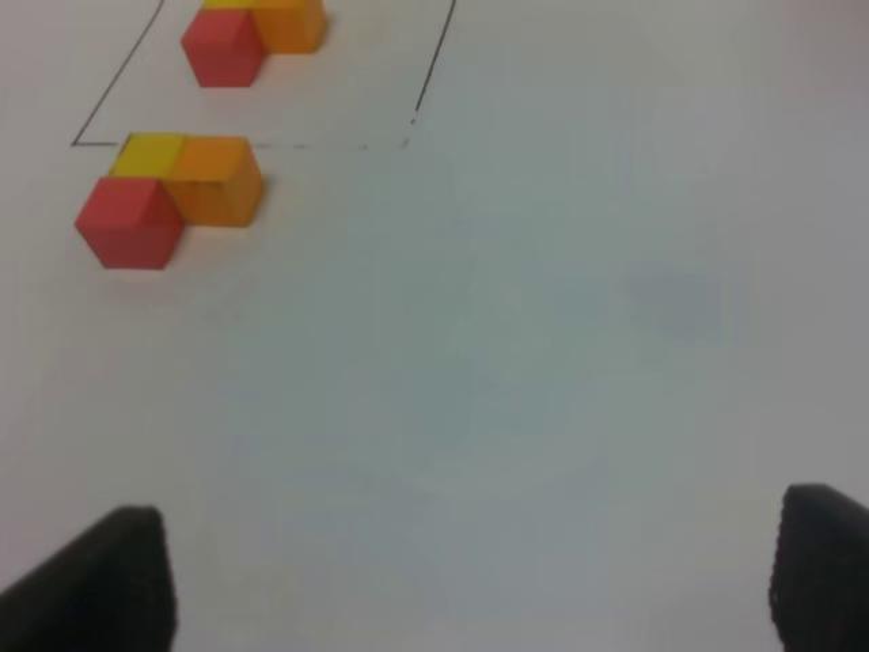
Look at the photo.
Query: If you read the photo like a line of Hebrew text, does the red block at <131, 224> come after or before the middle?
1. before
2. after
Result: 2
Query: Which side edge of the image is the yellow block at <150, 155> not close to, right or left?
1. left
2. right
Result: 2
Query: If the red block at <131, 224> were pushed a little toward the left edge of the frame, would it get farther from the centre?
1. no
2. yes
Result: 2
